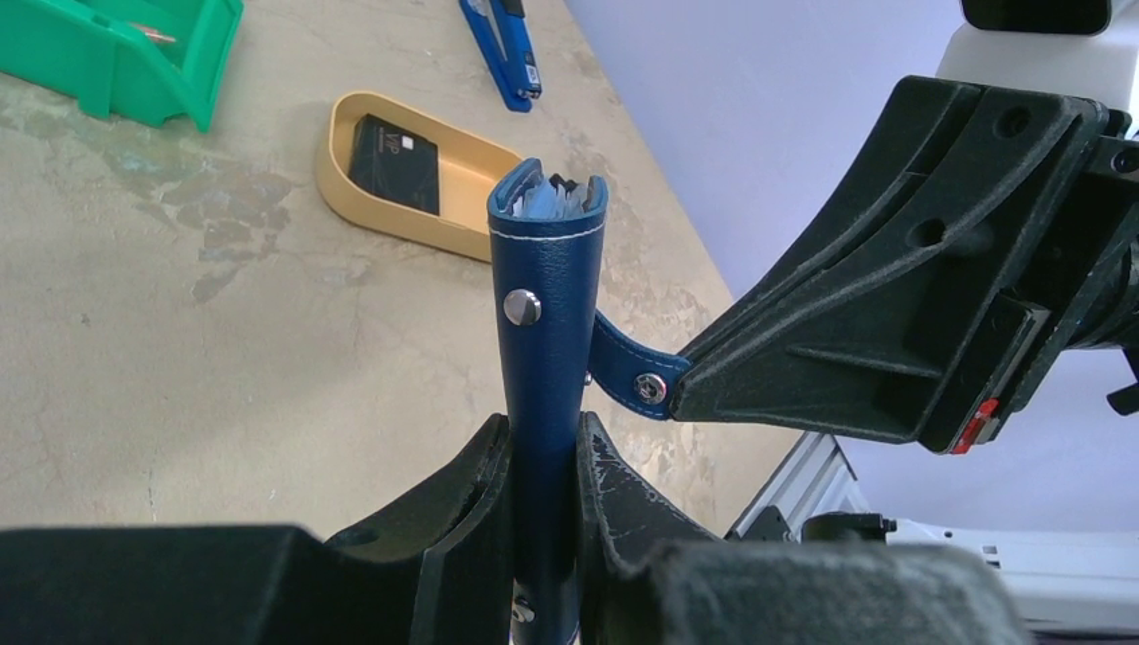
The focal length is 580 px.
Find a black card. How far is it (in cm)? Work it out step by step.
Pixel: (392, 168)
Edges: (353, 149), (438, 177)
Size in pixels = √((438 − 353)² + (177 − 149)²) = 89 px
Real size ≈ 6.7 cm
Depth = focal length × real size ÷ size in pixels = 580 × 6.7 ÷ 89 = 43.7 cm
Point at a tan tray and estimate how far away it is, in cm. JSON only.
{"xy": [476, 161], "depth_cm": 52.0}
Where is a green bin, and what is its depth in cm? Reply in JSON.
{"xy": [77, 47], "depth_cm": 31.0}
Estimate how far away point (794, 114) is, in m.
0.667
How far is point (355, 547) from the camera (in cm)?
6.5
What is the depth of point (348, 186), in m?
0.397
